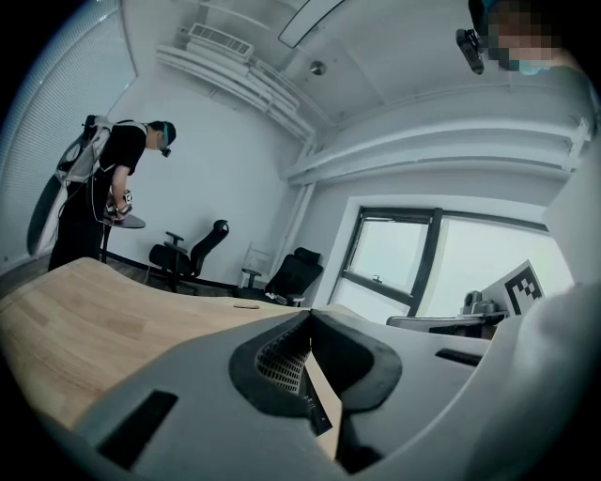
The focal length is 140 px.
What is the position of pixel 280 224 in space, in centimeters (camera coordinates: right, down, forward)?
(-40.5, -26.3, 232.4)

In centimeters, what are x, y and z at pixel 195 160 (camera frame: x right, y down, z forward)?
(-139.9, -103.9, 142.2)

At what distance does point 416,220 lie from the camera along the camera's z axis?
1.201m

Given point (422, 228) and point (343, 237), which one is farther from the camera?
point (343, 237)

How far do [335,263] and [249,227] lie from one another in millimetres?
1337

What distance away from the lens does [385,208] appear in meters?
1.497

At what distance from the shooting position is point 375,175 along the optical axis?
54.70 inches

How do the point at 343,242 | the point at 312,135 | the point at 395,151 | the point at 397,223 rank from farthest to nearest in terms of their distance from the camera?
the point at 312,135 → the point at 343,242 → the point at 397,223 → the point at 395,151

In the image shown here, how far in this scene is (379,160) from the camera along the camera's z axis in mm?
1077

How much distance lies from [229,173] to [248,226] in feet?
2.667

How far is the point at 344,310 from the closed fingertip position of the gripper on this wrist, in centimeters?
86.4

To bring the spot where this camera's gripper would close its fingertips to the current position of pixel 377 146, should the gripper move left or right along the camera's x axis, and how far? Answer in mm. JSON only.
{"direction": "right", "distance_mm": 649}

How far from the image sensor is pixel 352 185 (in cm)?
162.5

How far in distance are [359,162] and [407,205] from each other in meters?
0.658

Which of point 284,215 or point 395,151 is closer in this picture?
point 395,151

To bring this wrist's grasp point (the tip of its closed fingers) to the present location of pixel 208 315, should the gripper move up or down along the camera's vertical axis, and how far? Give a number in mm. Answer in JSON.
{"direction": "down", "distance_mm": 181}

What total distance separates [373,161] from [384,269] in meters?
1.084

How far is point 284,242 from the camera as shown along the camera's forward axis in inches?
79.01

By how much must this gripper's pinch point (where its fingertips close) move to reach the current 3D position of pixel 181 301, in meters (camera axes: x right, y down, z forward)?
(-0.414, 0.146, 0.253)

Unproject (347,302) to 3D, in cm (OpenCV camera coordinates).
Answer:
(51.1, 72.6, 157.4)

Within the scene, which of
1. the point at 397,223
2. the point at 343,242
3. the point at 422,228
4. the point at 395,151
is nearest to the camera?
the point at 395,151

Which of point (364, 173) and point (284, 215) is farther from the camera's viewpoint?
point (284, 215)

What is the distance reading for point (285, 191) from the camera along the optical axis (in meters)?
2.289

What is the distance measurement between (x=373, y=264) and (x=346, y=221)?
0.586m

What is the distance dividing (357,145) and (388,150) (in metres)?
0.269

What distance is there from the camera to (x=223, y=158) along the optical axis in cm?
164.6

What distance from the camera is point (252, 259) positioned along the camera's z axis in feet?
6.728
